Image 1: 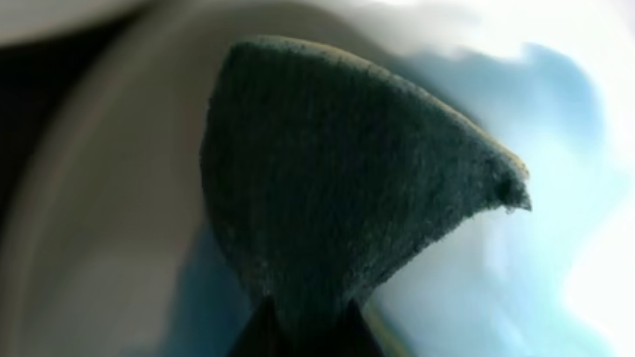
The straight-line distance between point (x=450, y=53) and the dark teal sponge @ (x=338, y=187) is 5.4 cm.
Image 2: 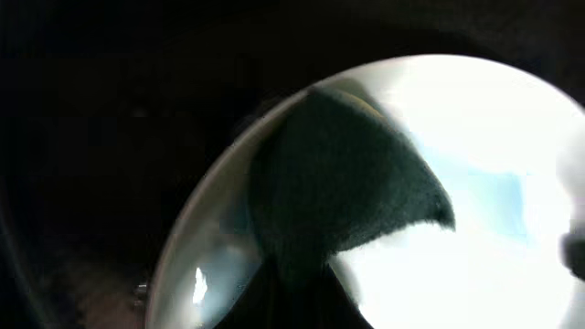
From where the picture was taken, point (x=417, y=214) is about 11.1 cm away.
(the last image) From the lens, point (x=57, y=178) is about 9.4 cm away.
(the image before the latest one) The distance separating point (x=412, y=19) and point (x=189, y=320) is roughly 8.7 cm.
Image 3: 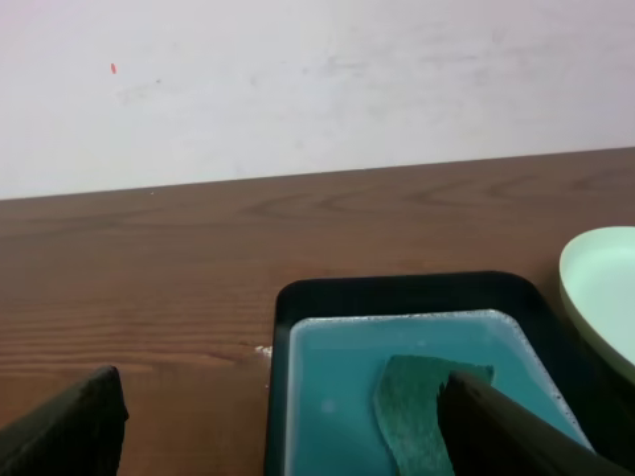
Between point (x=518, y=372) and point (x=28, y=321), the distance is 39.5 cm.
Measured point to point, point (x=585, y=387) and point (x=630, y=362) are 2.8 cm apart.
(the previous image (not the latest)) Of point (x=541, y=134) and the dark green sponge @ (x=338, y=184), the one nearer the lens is the dark green sponge @ (x=338, y=184).
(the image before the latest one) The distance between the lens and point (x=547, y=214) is 13.4 cm.
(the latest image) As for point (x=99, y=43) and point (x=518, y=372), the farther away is point (x=99, y=43).
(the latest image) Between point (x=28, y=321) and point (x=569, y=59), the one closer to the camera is point (x=28, y=321).
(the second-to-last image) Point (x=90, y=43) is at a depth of 9.0 cm.
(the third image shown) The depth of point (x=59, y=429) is 6.6 cm.
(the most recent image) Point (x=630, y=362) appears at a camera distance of 25.5 cm.
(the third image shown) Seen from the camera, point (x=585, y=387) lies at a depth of 25.5 cm.
